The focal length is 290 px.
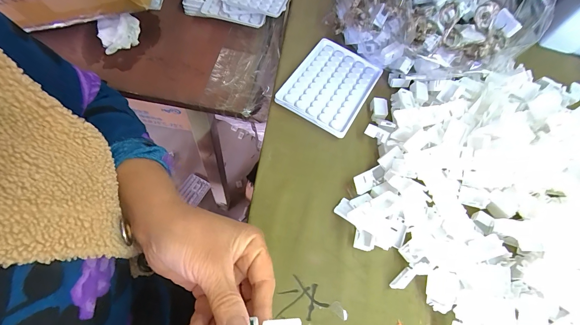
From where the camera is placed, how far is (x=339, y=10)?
0.399m

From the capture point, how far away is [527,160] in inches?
11.76

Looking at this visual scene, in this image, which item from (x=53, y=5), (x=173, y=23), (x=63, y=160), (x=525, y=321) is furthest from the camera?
(x=173, y=23)

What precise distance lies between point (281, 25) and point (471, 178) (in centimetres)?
33.6

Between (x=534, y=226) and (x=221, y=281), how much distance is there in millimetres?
287

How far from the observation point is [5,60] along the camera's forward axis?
174 mm

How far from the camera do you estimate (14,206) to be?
7.30 inches

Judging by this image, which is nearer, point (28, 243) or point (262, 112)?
point (28, 243)

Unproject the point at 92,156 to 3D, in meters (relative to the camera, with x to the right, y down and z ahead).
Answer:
(-0.157, -0.005, 0.229)

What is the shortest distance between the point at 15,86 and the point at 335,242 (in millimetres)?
272

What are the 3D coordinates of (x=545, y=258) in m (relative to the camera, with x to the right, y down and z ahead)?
(0.240, 0.090, 0.270)

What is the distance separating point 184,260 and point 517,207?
31.8cm

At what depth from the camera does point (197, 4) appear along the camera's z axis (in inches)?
17.51

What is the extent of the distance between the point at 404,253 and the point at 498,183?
126 mm

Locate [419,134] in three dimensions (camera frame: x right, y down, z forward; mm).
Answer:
(137, -30, 304)

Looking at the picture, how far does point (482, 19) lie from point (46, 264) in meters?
0.444

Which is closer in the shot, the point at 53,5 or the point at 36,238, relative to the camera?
the point at 36,238

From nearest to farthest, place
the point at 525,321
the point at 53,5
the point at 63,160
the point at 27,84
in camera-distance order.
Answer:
the point at 27,84, the point at 63,160, the point at 525,321, the point at 53,5

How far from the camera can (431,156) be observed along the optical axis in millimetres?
309

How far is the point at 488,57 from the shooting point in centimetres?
31.2

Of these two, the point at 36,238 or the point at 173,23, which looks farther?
the point at 173,23

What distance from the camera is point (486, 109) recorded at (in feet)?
1.051

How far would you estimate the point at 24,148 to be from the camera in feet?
0.640
